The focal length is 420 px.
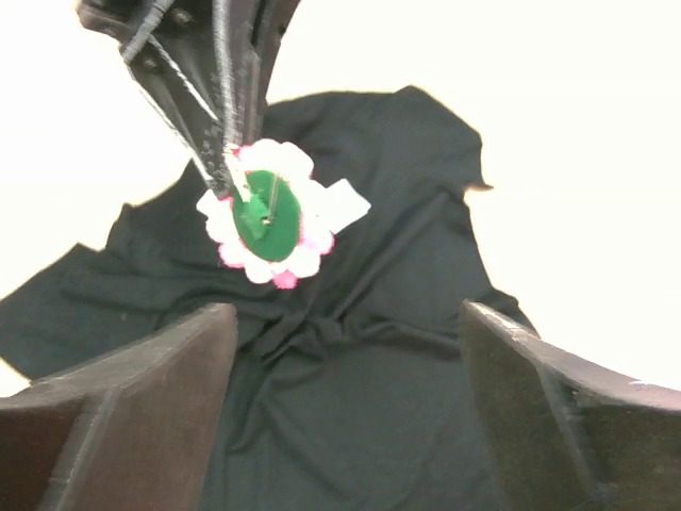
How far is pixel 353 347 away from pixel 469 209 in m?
0.22

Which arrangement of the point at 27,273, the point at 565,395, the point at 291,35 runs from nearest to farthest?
1. the point at 565,395
2. the point at 27,273
3. the point at 291,35

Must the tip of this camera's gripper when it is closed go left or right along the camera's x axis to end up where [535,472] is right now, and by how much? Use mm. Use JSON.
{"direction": "right", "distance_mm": 42}

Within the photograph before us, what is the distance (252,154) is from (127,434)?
146 millimetres

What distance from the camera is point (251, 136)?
0.668 feet

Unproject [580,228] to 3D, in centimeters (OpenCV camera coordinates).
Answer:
(32.4, -4.7, 58.2)

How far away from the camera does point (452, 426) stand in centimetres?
44.9

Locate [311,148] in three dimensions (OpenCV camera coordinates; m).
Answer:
(-0.043, -0.129, 0.476)

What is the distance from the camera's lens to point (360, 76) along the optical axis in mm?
535

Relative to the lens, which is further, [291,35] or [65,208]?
[291,35]

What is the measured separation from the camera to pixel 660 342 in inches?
21.53

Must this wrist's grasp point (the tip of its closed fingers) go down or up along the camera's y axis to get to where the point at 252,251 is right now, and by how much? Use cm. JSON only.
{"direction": "up", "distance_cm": 2.3}

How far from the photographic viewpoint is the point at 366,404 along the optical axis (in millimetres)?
426

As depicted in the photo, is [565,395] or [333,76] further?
[333,76]

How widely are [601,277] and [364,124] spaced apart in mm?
384

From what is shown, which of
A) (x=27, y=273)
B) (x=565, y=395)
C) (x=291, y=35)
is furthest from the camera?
(x=291, y=35)

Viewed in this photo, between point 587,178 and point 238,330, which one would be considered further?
point 587,178

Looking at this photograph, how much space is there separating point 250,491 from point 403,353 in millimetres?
198

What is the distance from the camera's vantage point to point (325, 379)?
0.42 m

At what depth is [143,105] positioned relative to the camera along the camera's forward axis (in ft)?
1.45

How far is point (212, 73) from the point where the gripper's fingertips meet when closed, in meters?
0.13

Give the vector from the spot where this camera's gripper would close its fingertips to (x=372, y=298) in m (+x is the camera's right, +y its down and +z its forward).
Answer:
(0.027, 0.021, 0.305)

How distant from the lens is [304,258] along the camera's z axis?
7.75 inches

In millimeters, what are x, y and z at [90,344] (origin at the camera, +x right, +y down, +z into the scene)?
(-229, 73, 367)

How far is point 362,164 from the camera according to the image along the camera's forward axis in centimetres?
49.8

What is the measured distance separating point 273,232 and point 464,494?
0.39 metres

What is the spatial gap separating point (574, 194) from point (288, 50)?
17.15 inches
